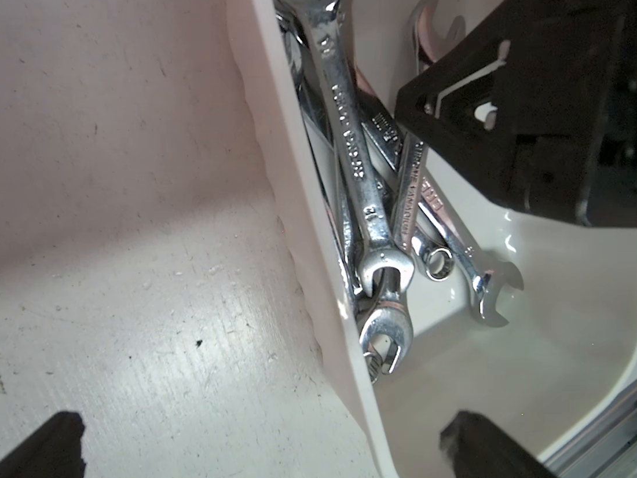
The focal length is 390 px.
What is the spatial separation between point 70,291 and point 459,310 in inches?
8.15

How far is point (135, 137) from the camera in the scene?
0.14m

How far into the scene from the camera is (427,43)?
0.635ft

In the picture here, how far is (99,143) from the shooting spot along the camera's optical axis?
0.456ft

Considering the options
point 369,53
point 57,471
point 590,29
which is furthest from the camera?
point 369,53

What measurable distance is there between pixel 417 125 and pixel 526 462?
0.389ft

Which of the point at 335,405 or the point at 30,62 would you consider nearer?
the point at 30,62

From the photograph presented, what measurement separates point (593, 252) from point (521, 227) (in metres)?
0.04

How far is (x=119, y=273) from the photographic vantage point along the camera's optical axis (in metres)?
0.15

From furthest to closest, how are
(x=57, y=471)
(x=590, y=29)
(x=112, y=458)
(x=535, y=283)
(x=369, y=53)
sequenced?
(x=535, y=283)
(x=369, y=53)
(x=112, y=458)
(x=590, y=29)
(x=57, y=471)

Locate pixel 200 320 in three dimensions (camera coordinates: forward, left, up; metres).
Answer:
(0.171, 0.054, -0.034)

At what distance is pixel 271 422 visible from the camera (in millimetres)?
198

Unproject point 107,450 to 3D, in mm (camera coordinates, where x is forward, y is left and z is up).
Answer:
(161, 91, -85)

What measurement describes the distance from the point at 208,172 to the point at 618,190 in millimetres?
133

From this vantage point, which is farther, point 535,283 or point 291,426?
point 535,283

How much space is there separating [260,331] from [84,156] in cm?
10.6

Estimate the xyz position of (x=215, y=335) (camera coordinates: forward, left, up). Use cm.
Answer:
(17.5, 4.8, -4.1)

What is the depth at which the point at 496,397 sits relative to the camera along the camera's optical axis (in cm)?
22.7

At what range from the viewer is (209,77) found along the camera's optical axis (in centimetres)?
15.5

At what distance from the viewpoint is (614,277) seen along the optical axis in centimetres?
21.4

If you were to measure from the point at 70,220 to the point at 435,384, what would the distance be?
0.20 m

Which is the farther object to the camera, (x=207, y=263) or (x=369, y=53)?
(x=369, y=53)

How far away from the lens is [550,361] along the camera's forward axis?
9.16 inches
